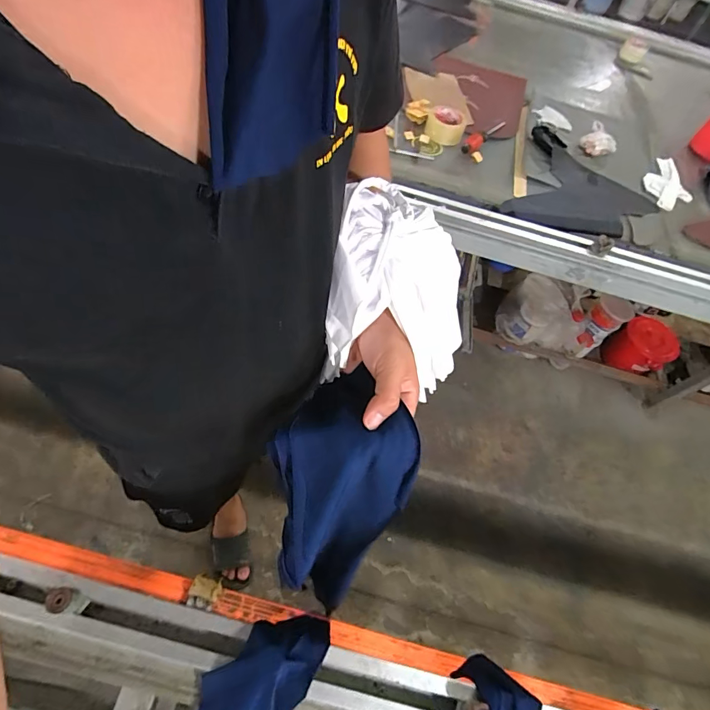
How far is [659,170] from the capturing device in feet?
3.76

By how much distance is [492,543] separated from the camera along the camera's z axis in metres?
1.38

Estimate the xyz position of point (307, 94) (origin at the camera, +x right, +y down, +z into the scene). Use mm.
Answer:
(-24, -134, 210)

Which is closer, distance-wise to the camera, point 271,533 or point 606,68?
point 271,533

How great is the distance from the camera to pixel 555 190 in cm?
102.5

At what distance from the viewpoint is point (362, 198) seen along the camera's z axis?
36.9cm

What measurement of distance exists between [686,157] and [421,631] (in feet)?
5.34

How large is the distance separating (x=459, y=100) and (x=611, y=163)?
47.3 cm

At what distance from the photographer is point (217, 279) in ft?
0.84

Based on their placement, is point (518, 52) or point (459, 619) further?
point (518, 52)

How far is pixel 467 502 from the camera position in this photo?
146.9 cm

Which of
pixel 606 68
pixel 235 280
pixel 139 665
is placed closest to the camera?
pixel 235 280

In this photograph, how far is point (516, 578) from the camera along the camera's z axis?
1319mm

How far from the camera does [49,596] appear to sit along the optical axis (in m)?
0.43

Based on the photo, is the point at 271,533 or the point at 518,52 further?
the point at 518,52

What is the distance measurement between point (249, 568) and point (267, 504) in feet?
0.62

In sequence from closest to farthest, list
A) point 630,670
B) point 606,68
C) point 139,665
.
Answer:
point 139,665
point 630,670
point 606,68

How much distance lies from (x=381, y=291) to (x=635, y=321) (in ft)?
5.65

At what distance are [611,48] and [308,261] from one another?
193.8 centimetres

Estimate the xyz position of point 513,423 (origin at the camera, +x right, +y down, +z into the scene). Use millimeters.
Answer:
(633, 272, 1635)

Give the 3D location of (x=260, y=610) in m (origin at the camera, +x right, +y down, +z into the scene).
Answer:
(-0.170, 0.459, 0.735)

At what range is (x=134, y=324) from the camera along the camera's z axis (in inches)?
9.97

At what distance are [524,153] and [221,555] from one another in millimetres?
1384
